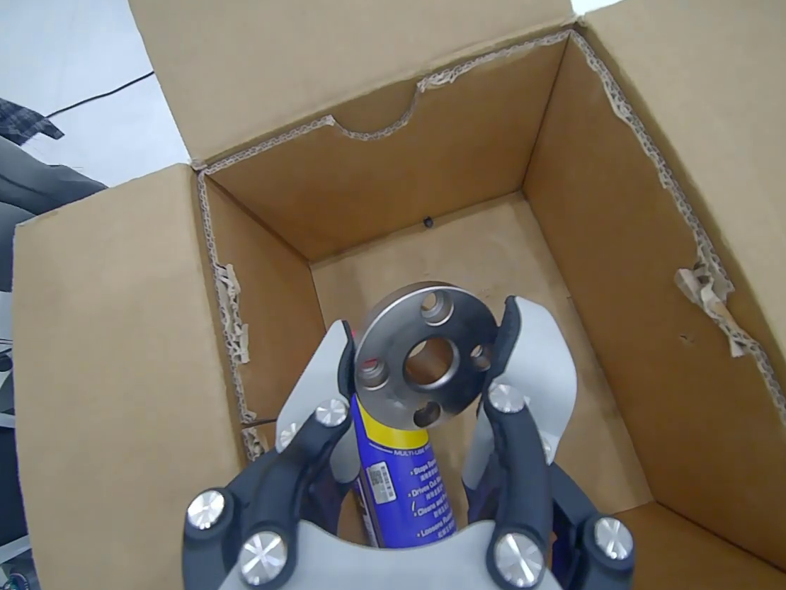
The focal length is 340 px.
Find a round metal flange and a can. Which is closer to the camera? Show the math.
Round metal flange: at (416, 334), depth ≈ 11.6 cm
Can: at (403, 503), depth ≈ 22.5 cm
Compare the depths: 11.6 < 22.5
Closer: round metal flange
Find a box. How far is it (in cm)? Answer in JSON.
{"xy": [652, 168], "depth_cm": 15.5}
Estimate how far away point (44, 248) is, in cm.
17.6
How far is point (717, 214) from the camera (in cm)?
13.7
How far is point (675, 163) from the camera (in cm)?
14.7
